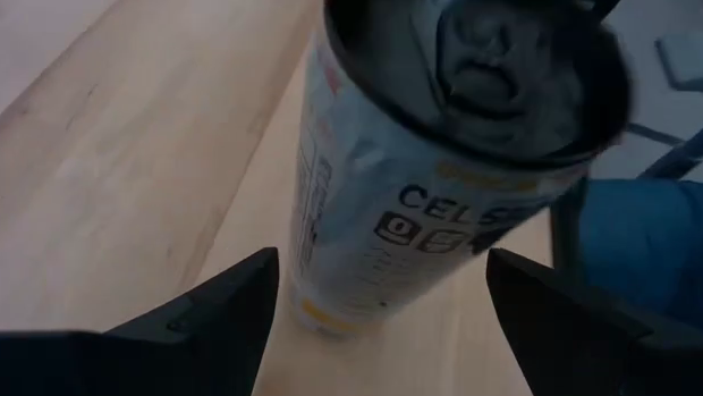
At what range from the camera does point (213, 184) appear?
21.7 centimetres

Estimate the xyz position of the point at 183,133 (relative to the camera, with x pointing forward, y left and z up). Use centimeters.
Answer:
(23.0, 10.5, 4.0)

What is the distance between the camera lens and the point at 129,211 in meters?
0.200

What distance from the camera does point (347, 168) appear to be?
7.5 cm

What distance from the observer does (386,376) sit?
0.612 feet

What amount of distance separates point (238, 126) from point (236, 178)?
4.0 centimetres

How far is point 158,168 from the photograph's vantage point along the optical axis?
0.215 meters

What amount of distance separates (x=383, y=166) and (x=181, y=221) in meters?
0.168

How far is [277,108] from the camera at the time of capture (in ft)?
0.835

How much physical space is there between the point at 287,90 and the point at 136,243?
0.460 ft

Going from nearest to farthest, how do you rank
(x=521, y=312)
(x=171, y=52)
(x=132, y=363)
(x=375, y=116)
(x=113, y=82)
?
(x=132, y=363)
(x=375, y=116)
(x=521, y=312)
(x=113, y=82)
(x=171, y=52)

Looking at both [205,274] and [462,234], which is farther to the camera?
[205,274]

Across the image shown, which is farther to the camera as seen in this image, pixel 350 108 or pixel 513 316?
pixel 513 316

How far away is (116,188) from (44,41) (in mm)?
124

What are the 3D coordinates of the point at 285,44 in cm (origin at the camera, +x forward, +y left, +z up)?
(28.5, 5.1, 11.8)

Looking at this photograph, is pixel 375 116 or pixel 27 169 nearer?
pixel 375 116

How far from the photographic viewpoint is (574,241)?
255mm

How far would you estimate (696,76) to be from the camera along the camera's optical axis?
0.468 m

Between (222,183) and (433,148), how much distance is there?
0.596ft

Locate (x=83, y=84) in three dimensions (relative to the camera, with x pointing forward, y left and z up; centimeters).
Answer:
(23.2, 16.8, 7.1)

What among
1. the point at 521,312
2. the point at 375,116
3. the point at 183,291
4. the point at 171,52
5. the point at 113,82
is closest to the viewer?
the point at 375,116

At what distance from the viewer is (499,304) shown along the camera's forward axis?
0.099 m
